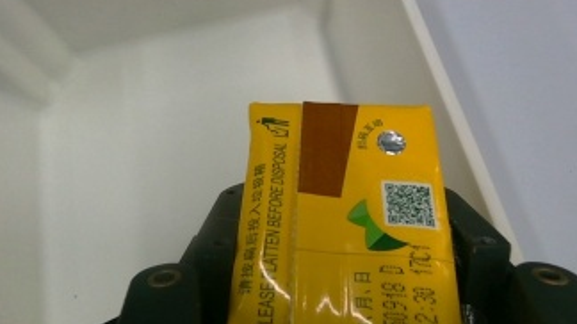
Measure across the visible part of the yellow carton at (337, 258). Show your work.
Real span ≈ 4.1 cm
Edges: (237, 258), (453, 258)
Span in the image = 453 - 237 = 216 px
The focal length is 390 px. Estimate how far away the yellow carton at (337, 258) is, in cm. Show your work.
Depth = focal length × real span / span in the image = 390 × 4.1 / 216 = 7.4 cm
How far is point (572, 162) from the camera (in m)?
0.204
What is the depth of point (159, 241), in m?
0.196
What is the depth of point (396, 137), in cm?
8.4
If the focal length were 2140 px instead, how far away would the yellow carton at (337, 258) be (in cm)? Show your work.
Depth = focal length × real span / span in the image = 2140 × 4.1 / 216 = 40.6 cm
